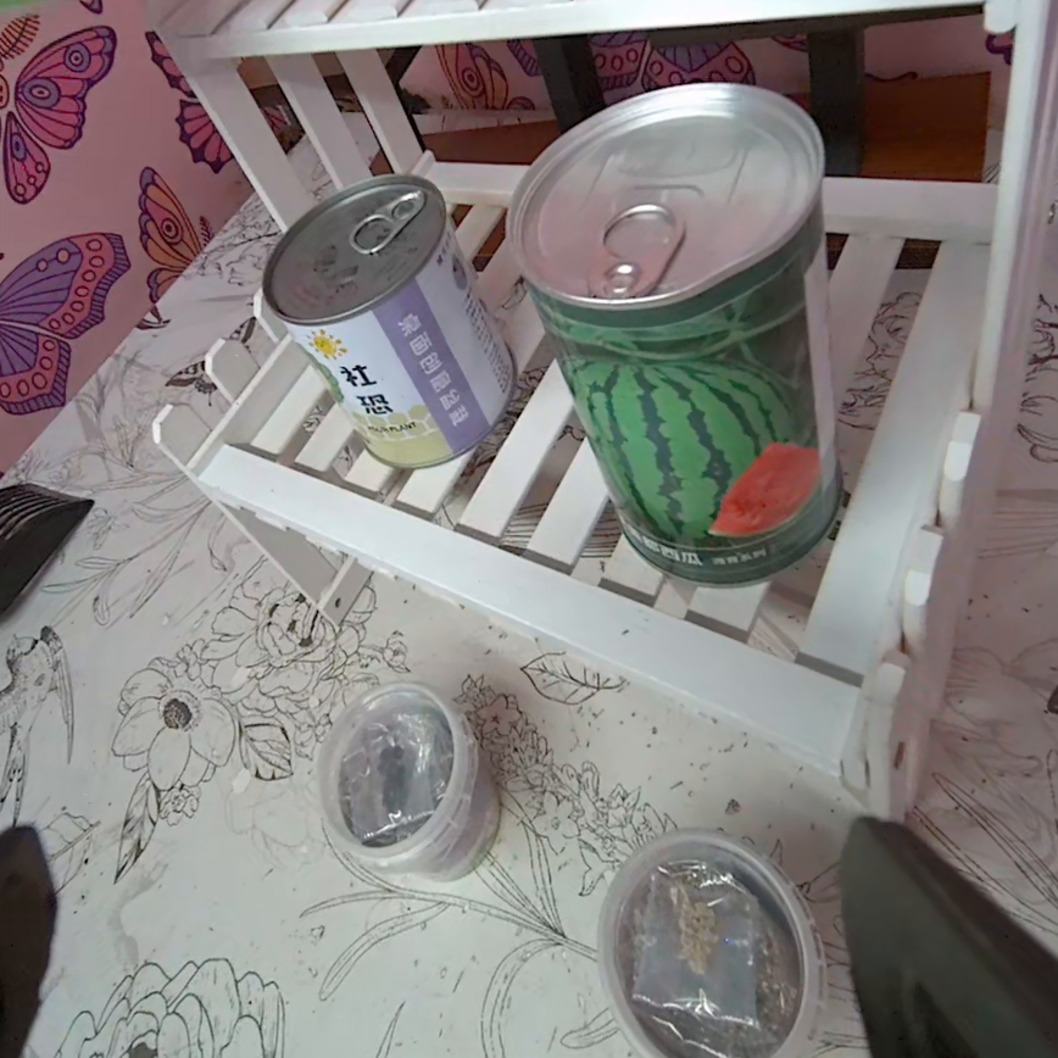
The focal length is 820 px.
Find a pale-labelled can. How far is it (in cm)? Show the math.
Pixel: (367, 276)
Edges: (331, 196), (444, 461)
Size in pixels = √((444 − 331)² + (461 − 196)²) = 288 px
True size ≈ 10.8 cm
Depth = focal length × true size ÷ size in pixels = 820 × 10.8 ÷ 288 = 30.8 cm
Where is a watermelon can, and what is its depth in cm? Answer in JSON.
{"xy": [668, 224], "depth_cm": 19.4}
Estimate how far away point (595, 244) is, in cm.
19.8
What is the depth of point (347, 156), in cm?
41.5
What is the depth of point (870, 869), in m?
0.090
